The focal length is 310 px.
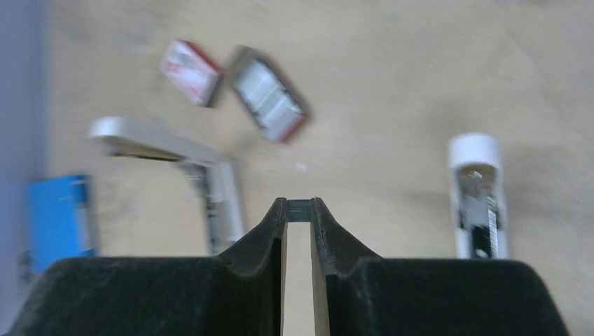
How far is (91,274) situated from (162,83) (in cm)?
34.8

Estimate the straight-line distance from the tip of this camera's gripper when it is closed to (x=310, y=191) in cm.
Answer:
10.7

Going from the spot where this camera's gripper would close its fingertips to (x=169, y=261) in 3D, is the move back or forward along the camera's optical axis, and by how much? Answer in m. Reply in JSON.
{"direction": "back", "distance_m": 0.115}

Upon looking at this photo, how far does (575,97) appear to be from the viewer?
170mm

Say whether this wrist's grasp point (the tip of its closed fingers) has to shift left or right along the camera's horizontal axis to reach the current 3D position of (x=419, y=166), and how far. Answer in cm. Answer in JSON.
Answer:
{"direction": "right", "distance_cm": 8.3}

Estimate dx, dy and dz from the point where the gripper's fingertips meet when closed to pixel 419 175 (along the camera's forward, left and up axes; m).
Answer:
(0.064, -0.084, 0.014)

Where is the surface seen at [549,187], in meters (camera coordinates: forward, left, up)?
(0.179, -0.147, -0.008)

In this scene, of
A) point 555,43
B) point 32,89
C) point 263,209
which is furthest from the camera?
point 32,89

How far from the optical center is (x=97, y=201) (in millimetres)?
420

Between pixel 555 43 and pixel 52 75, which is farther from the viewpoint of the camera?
pixel 52 75

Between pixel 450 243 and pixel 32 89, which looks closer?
pixel 450 243

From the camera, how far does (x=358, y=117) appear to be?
23.2 centimetres

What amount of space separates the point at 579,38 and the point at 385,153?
0.125m

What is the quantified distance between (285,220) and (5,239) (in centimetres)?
68.1

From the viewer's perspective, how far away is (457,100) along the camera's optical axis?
0.199m

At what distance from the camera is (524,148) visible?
0.183 meters

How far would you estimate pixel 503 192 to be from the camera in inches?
7.48

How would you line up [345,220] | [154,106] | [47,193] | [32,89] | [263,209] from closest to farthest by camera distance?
[345,220] → [263,209] → [154,106] → [47,193] → [32,89]

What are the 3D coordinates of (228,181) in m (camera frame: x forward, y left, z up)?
(0.292, 0.071, -0.008)

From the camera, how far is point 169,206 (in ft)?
1.134

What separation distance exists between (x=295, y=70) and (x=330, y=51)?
34 mm

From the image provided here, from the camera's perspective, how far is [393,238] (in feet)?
0.742

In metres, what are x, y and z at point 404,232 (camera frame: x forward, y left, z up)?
(0.222, -0.074, -0.043)

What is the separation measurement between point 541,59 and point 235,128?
0.770 feet

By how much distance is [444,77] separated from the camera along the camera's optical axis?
7.93 inches

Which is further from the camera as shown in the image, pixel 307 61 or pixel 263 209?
pixel 263 209

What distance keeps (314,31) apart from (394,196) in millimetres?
145
